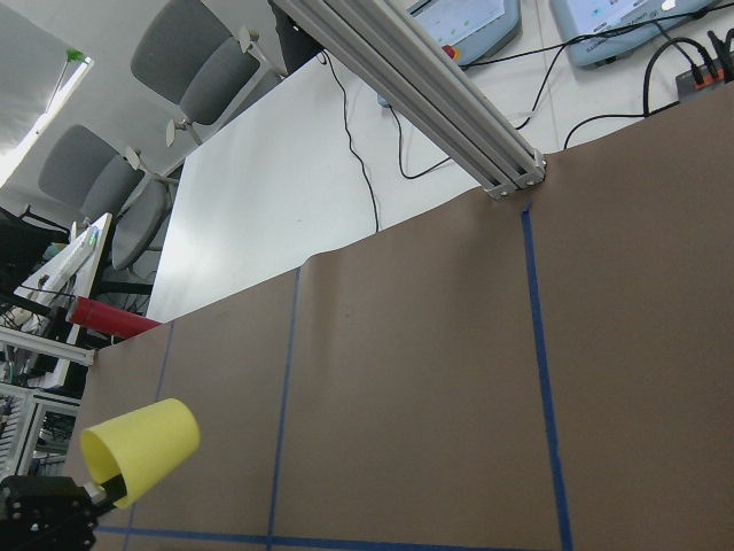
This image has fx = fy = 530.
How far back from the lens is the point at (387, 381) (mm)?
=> 644
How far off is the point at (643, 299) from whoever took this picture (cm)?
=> 47.1
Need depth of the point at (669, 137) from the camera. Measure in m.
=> 0.509
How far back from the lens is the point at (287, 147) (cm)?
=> 126.4
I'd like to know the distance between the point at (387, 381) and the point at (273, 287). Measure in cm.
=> 32.5
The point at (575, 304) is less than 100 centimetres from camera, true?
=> Yes
